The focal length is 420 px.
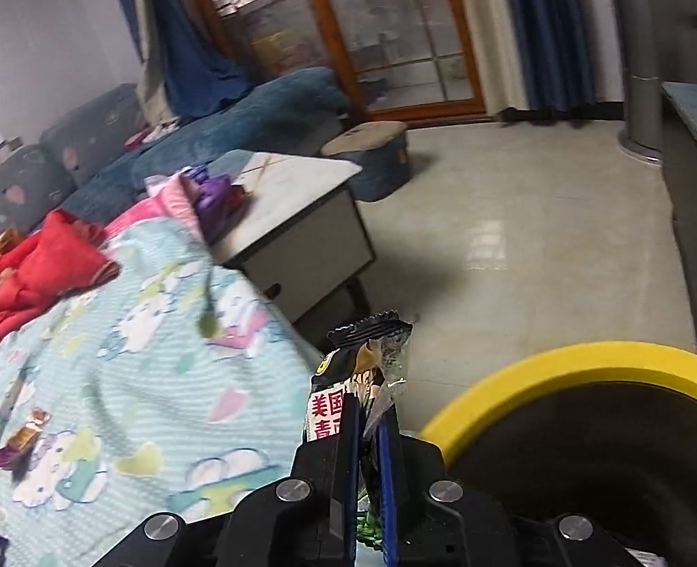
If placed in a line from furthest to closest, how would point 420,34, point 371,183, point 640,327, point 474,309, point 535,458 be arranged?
point 420,34
point 371,183
point 474,309
point 640,327
point 535,458

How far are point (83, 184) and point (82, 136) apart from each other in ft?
1.214

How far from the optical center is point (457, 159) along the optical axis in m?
1.744

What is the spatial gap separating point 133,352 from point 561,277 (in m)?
1.026

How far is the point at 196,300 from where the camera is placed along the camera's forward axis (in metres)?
0.349

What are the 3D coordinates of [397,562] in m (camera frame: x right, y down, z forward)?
(0.008, 0.048, 0.061)

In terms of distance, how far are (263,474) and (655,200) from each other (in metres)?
1.464

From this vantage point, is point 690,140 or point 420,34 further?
point 420,34

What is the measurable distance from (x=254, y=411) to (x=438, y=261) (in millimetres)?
1070

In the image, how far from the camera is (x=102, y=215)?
6.536ft

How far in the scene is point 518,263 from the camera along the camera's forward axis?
112.2 cm

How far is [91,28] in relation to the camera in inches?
98.83

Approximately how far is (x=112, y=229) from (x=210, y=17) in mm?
2368

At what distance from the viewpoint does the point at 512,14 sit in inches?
55.76

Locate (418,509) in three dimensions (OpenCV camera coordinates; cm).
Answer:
(1.4, 4.5, 7.4)

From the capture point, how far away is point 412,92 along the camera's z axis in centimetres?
231.1

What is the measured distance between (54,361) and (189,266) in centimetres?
20.1

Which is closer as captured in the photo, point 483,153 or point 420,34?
point 483,153

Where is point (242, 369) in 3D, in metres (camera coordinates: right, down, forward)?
(-0.070, 0.055, 0.265)

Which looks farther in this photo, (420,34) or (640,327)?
(420,34)

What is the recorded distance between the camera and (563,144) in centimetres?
157.9

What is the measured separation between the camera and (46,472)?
0.251 m

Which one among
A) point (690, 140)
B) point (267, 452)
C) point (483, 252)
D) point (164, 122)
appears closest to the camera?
point (267, 452)
